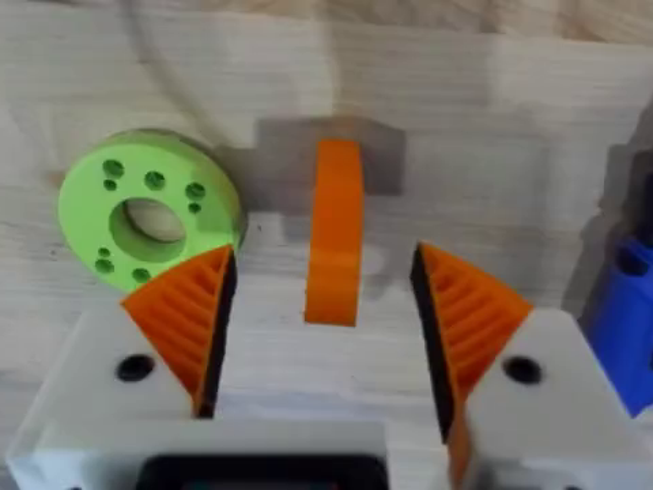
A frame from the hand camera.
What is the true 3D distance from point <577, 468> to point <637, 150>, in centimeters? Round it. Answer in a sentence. The Euclidean distance from point <577, 468> to point <637, 150> measures 20 cm.
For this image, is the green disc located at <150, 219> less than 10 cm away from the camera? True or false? False.
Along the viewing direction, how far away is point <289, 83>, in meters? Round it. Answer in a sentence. From the lens, point <289, 83> is about 0.22 m away.
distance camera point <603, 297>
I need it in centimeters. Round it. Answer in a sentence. Measured from the camera, point <603, 297> is 26 cm away.
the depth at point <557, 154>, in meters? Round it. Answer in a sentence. Relative to the camera, point <557, 154> sits at a depth of 0.24 m.
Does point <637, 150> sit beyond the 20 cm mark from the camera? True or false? True.
